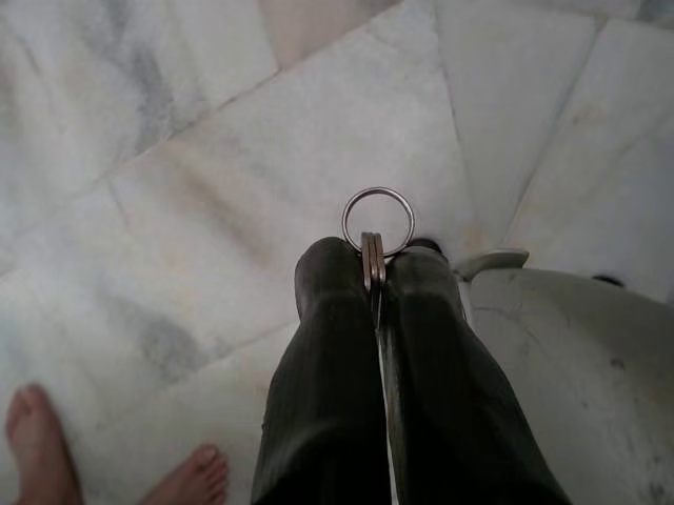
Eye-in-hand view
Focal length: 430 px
What depth does the camera see the spot at (479, 74) at? (Unit: inches)
Answer: Around 23.0 inches.
How far does the spot at (293, 65) sit from the marble floor located at (210, 189)? (Unit: inches)
Answer: Around 8.4 inches.
what is distance of the spot at (41, 421) to the camera
(Unit: inches)
Answer: Around 27.3 inches.
Looking at this photo, what's the depth of the marble floor located at (210, 189)? (Unit: inches)
Answer: Around 24.9 inches.
what is distance of the spot at (93, 156) to the camera
(Unit: inches)
Answer: Around 25.2 inches.
Is the spot at (93, 96) at a shallower depth than the keys located at (376, 243)?
Answer: No.
Tell me the distance from the camera to the spot at (293, 65). (Unit: inches)
Answer: Around 23.6 inches.
Camera-to-spot at (10, 22) range? (Unit: inches)
Answer: Around 24.4 inches.
